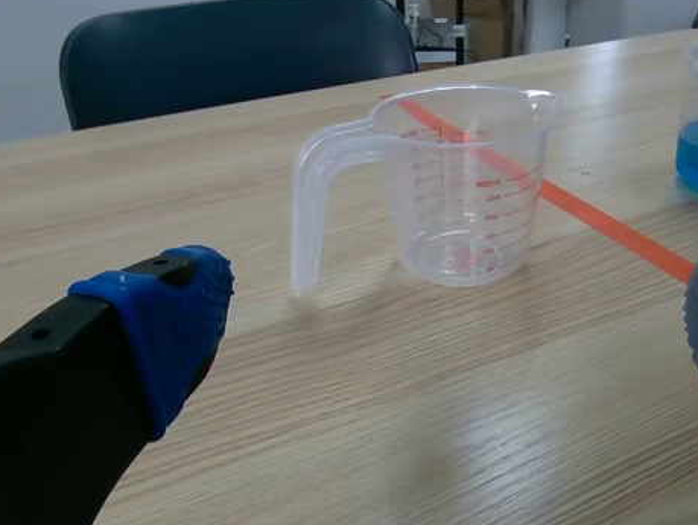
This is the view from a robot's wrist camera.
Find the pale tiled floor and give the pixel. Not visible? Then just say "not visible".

not visible

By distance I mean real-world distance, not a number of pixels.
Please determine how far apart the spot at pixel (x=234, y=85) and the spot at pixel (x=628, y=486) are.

0.69 m

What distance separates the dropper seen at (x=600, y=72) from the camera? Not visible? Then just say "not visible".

not visible

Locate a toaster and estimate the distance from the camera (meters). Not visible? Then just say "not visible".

not visible

